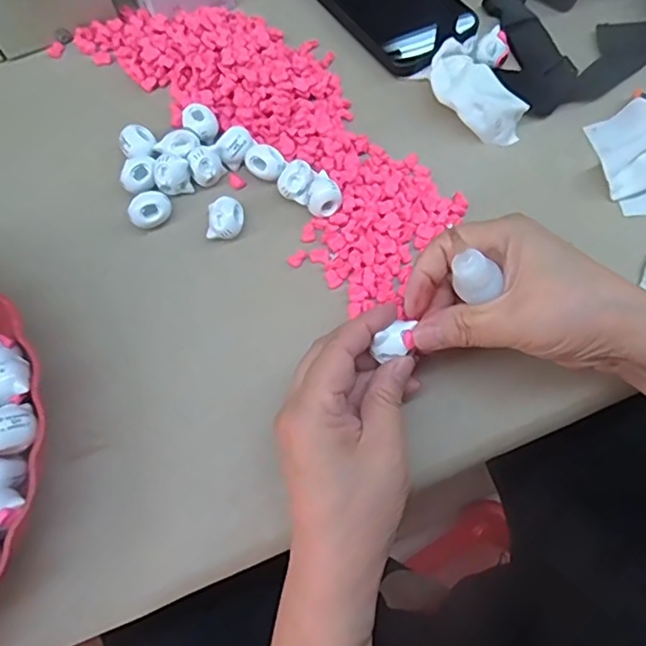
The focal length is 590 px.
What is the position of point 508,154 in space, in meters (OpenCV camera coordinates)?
(0.126, -0.115, 0.389)

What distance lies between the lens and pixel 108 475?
1.069ft

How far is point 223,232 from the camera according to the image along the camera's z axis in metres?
0.359

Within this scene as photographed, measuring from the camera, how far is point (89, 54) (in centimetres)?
42.3

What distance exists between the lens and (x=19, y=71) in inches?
16.74

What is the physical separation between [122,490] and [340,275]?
17.1cm

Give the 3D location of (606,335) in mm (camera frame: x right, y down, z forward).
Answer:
(132, 6, 267)

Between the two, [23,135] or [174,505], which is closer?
[174,505]

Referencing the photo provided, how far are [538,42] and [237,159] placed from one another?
231 mm

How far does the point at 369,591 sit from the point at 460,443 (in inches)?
3.85

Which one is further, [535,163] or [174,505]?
[535,163]

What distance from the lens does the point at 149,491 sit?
32.7 cm

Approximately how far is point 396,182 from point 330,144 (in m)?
0.052

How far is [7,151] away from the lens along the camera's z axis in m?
0.428

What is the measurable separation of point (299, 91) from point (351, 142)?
0.054 m

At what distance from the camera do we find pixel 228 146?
0.374m

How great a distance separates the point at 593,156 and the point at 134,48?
33.0cm

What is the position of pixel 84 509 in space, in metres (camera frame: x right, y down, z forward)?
(-0.126, 0.098, 0.319)

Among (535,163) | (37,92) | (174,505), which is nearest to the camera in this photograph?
(174,505)

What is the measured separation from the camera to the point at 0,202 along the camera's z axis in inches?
16.57

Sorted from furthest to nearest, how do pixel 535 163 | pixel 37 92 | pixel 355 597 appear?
pixel 37 92 > pixel 535 163 > pixel 355 597

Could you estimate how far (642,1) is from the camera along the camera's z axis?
16.85 inches

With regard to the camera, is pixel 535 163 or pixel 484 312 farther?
pixel 535 163
